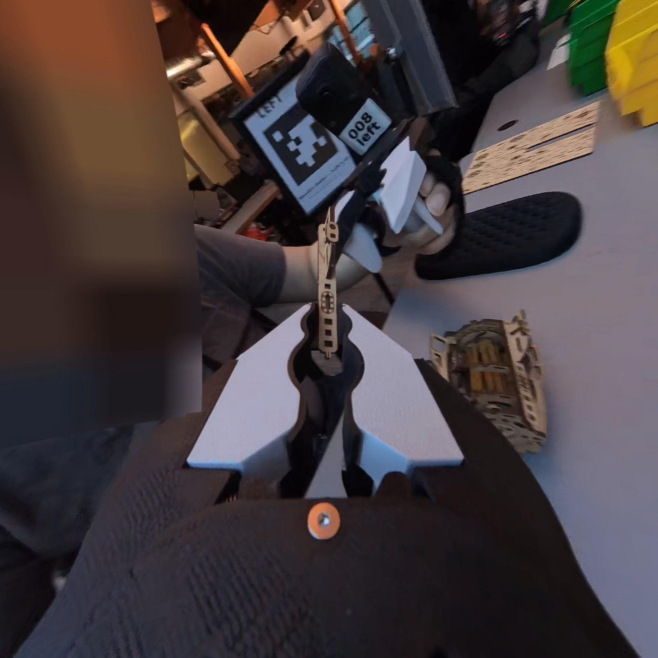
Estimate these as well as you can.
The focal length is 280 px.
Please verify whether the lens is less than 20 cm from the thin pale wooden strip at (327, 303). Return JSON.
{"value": true}
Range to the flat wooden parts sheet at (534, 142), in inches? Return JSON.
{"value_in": 18.4}
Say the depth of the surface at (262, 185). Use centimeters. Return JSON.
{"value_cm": 349.8}
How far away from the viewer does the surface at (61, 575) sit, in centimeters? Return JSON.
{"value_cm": 24.2}
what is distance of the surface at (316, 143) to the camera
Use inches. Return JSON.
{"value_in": 29.3}
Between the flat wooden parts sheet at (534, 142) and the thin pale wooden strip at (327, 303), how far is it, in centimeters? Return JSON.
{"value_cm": 56.4}
